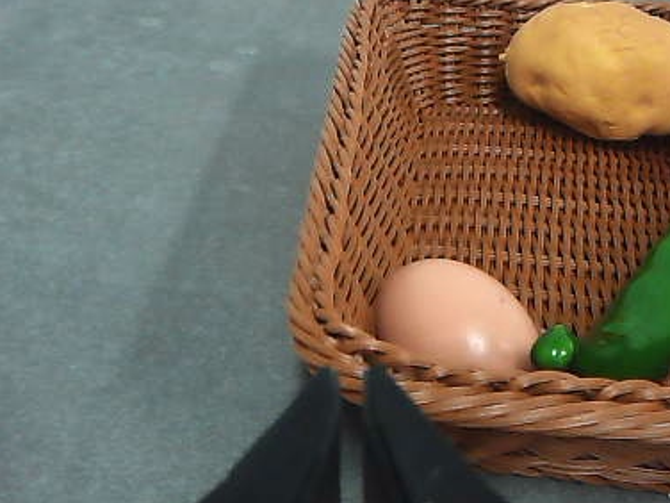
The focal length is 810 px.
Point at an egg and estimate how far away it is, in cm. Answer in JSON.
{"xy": [439, 309], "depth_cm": 24.3}
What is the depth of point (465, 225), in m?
0.344
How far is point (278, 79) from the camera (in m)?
0.476
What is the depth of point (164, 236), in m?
0.343
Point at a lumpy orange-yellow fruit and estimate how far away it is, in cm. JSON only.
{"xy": [606, 68], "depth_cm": 37.1}
